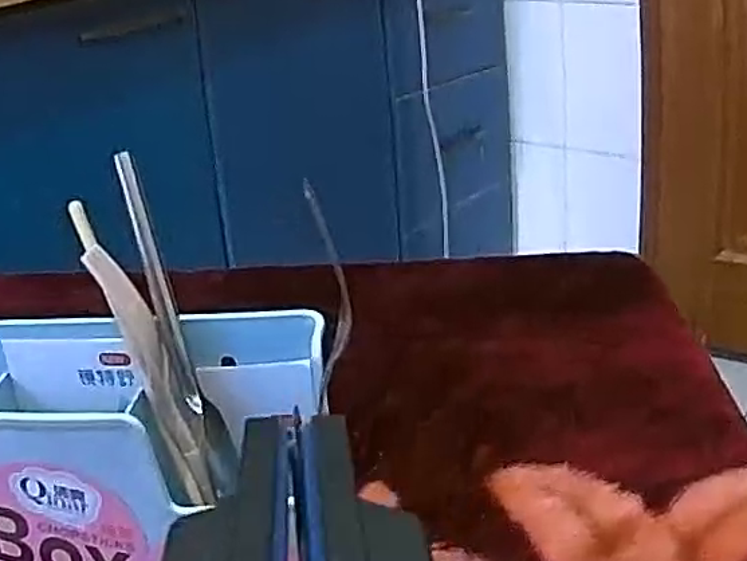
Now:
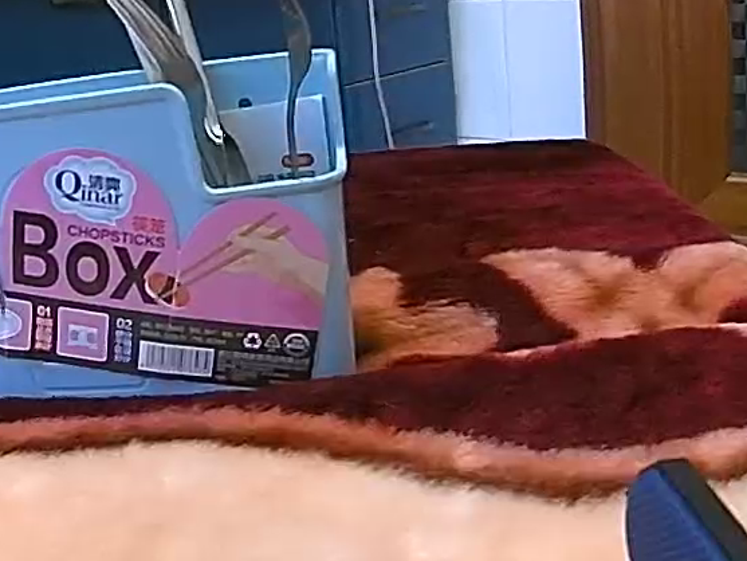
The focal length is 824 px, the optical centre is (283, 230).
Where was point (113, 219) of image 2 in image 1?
[81, 523]
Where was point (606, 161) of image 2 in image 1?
[641, 302]
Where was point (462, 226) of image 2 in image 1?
[470, 418]
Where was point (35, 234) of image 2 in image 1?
[6, 524]
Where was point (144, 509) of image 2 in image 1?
out of view
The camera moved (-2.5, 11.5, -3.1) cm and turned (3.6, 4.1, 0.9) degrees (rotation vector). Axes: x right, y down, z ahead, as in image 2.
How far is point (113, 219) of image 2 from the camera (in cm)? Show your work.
In image 1: (81, 523)
Lens distortion: too large to triangulate
Depth: about 26.8 cm
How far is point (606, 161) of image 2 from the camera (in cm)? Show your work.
In image 1: (641, 302)
Lens distortion: too large to triangulate
Depth: about 50.1 cm
